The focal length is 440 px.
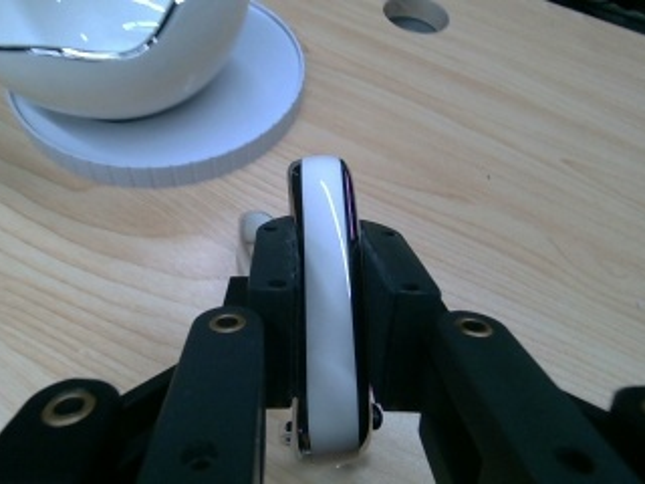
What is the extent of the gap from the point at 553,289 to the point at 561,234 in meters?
0.035

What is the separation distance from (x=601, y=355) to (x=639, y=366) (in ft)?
0.056

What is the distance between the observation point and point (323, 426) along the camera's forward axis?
0.083 meters

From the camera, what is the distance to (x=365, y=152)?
250 millimetres

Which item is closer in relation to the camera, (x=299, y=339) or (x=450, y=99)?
(x=299, y=339)

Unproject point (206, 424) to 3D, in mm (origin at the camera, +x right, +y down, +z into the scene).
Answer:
(-14, 22, 51)

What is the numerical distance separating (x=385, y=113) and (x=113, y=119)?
155 mm

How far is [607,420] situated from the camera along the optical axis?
64 mm

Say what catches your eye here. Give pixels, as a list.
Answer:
- glossy white bowl (95, 51)

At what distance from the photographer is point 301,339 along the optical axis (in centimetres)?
8.7

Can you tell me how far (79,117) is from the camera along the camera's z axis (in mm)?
218

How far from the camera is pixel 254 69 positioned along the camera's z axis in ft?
0.836

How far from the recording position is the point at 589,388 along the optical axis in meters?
0.195

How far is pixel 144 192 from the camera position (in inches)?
8.46

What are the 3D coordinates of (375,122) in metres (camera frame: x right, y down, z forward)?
(0.031, -0.071, 0.264)

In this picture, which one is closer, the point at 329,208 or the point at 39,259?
the point at 329,208

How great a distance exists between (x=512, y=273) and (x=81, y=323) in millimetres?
199
